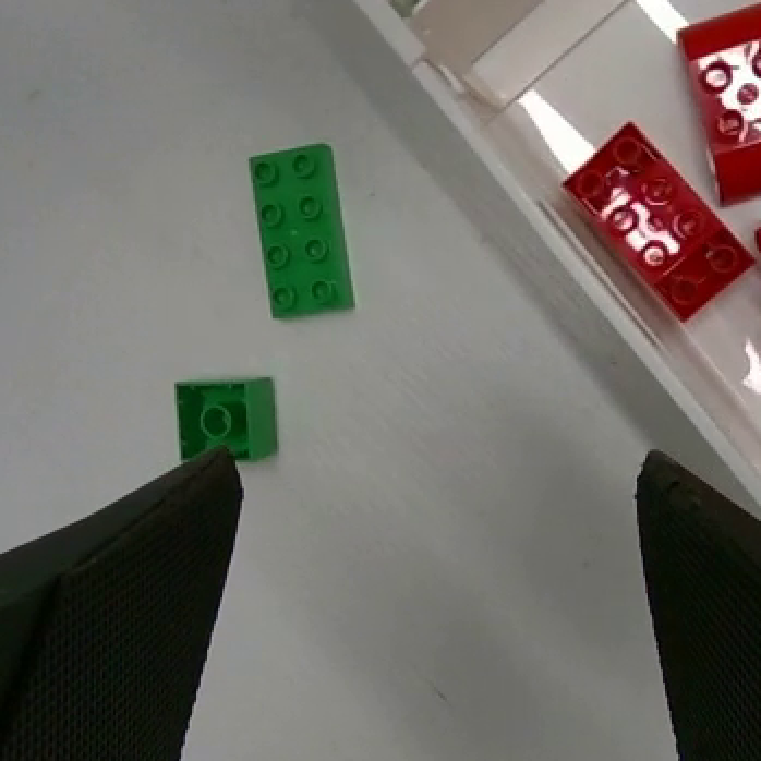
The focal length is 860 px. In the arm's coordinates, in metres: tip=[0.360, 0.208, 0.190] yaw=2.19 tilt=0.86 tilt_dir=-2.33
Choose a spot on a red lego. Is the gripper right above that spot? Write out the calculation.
Red lego: pixel (740, 62)
Going straight down, the gripper lands at: (560, 397)
Error right in the picture ≈ 0.061 m
Error up in the picture ≈ 0.113 m
Picture right, in the arm's axes = (cos(yaw), sin(yaw)) = (cos(2.19), sin(2.19)) = (-0.580, 0.814)
Picture up, in the arm's axes = (-sin(yaw), cos(yaw)) = (-0.814, -0.580)
Move = error right × picture right + error up × picture up = 0.061 × (-0.580, 0.814) + 0.113 × (-0.814, -0.580) = (-0.127, -0.016) m
Target = tip + move = (0.360, 0.208) + (-0.127, -0.016) = (0.233, 0.192) m
Distance to move = √((-0.127)² + (-0.016)²) = 0.128 m
Lined up (within 0.02 m)? 0.128 ≥ 0.02, so no
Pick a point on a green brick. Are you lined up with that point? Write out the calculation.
Green brick: pixel (293, 182)
Going straight down, the gripper lands at: (560, 397)
Error right in the picture ≈ -0.103 m
Error up in the picture ≈ 0.082 m
Picture right, in the arm's axes = (cos(yaw), sin(yaw)) = (cos(2.19), sin(2.19)) = (-0.580, 0.814)
Picture up, in the arm's axes = (-sin(yaw), cos(yaw)) = (-0.814, -0.580)
Move = error right × picture right + error up × picture up = -0.103 × (-0.580, 0.814) + 0.082 × (-0.814, -0.580) = (-0.007, -0.131) m
Target = tip + move = (0.360, 0.208) + (-0.007, -0.131) = (0.353, 0.077) m
Distance to move = √((-0.007)² + (-0.131)²) = 0.131 m
Lined up (within 0.02 m)? 0.131 ≥ 0.02, so no
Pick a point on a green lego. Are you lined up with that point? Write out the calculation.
Green lego: pixel (232, 415)
Going straight down, the gripper lands at: (560, 397)
Error right in the picture ≈ -0.125 m
Error up in the picture ≈ -0.008 m
Picture right, in the arm's axes = (cos(yaw), sin(yaw)) = (cos(2.19), sin(2.19)) = (-0.580, 0.814)
Picture up, in the arm's axes = (-sin(yaw), cos(yaw)) = (-0.814, -0.580)
Move = error right × picture right + error up × picture up = -0.125 × (-0.580, 0.814) + (-0.008) × (-0.814, -0.580) = (0.079, -0.097) m
Target = tip + move = (0.360, 0.208) + (0.079, -0.097) = (0.439, 0.111) m
Distance to move = √(0.079² + (-0.097)²) = 0.125 m
Lined up (within 0.02 m)? 0.125 ≥ 0.02, so no
